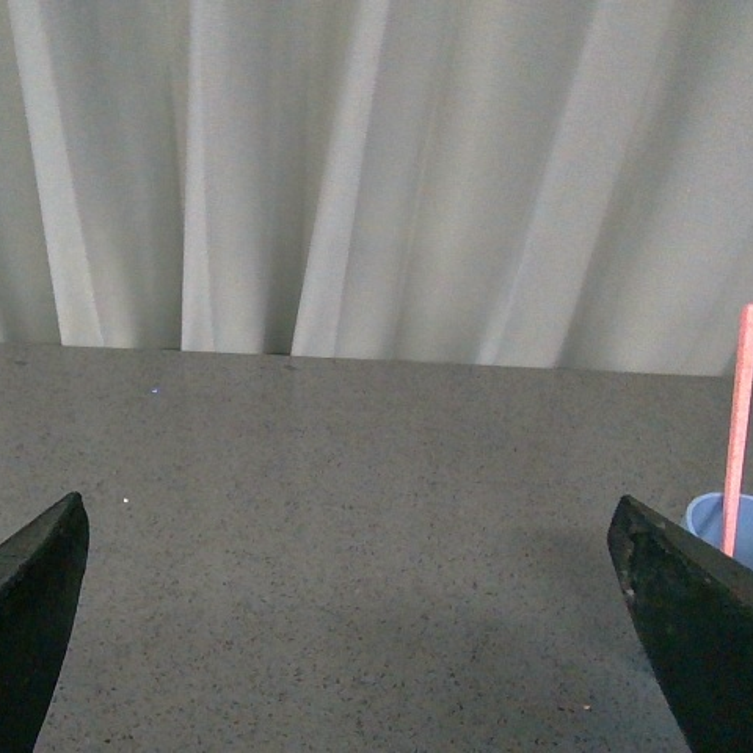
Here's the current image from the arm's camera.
Q: sideways offset the pink chopstick at column 733, row 509 vs gripper
I need it in inches.
A: 8.4 to the right
Q: Determine if the end effector, advanced 10 in along its pointing direction, would still be short of the pink chopstick at column 733, row 509. Reply YES or NO.
A: NO
